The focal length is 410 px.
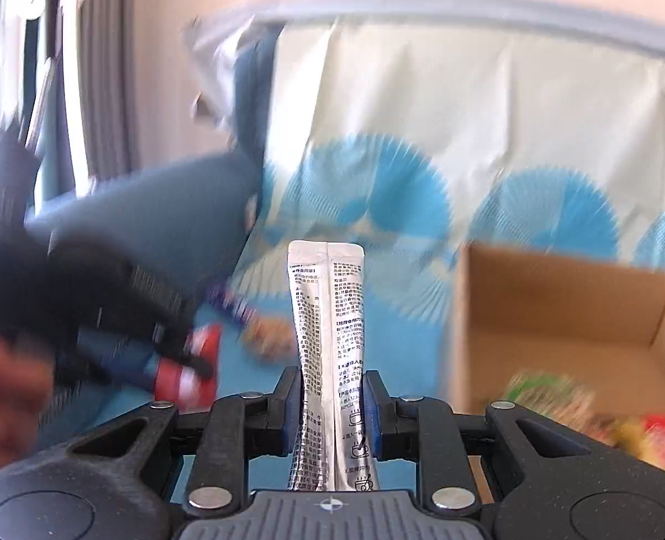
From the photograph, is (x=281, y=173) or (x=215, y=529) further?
(x=281, y=173)

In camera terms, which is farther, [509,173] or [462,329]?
[509,173]

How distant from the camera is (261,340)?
0.420 metres

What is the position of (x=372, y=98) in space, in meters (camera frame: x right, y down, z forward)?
(0.065, -0.278, 0.628)

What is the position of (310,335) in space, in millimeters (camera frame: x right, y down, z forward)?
(-7, 21, 129)

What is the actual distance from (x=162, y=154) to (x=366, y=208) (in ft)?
2.209

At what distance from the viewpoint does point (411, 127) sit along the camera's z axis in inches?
24.64

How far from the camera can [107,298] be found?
17.1 centimetres

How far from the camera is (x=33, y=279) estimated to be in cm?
14.3

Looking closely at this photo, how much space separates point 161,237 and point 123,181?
0.425ft

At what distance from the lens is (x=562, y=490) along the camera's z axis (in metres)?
0.053

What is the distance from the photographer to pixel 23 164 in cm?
14.7

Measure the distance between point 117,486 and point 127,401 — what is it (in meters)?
0.367

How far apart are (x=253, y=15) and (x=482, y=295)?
659 mm

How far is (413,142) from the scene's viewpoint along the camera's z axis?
2.057ft

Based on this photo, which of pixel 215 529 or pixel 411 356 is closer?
pixel 215 529

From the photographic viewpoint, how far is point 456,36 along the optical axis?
0.598m

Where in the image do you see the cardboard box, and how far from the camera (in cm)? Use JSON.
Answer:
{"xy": [558, 298], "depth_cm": 41.4}

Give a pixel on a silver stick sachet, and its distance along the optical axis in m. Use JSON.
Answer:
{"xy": [329, 331], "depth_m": 0.129}
